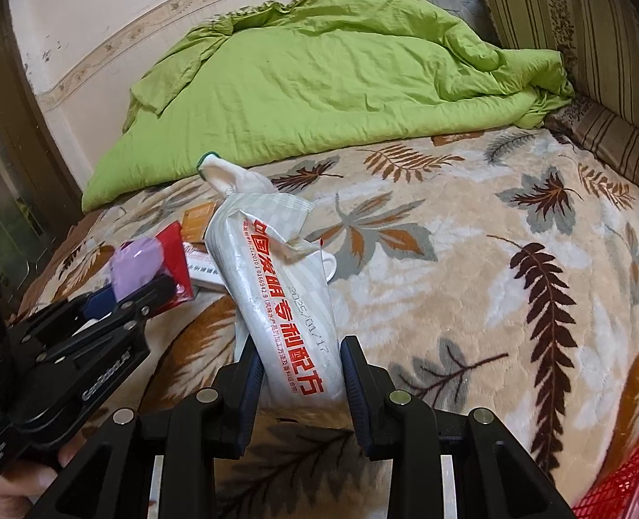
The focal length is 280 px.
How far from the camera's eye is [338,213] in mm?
334

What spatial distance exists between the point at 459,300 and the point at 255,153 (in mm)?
448

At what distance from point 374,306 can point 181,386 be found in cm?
16.7

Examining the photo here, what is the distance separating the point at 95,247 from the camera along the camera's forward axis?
1.325 ft

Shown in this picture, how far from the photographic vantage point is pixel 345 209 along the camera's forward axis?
1.106ft

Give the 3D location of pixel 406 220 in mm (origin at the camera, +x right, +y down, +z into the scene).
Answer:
(95, -43, 299)

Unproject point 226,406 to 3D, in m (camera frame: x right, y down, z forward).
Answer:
(-0.027, 0.043, 0.071)

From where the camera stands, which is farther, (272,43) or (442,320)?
(272,43)

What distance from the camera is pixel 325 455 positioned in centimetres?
13.9

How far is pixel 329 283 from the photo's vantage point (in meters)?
0.252

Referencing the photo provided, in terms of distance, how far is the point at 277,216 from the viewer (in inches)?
5.06

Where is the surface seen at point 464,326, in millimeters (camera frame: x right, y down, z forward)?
(106, 47, 183)

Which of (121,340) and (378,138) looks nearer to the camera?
(121,340)

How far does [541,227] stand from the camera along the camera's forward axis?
0.786 ft

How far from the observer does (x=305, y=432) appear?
0.496ft

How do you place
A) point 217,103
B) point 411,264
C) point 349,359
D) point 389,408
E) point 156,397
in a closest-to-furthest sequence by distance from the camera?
1. point 389,408
2. point 349,359
3. point 156,397
4. point 411,264
5. point 217,103

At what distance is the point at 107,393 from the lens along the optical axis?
0.088m

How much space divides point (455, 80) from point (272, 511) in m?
0.737

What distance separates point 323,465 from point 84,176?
4.347ft

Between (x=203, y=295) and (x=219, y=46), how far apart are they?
0.647 meters

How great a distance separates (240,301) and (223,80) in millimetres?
607

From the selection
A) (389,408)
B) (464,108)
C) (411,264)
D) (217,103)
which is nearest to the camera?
(389,408)

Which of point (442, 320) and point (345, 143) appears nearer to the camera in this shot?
point (442, 320)
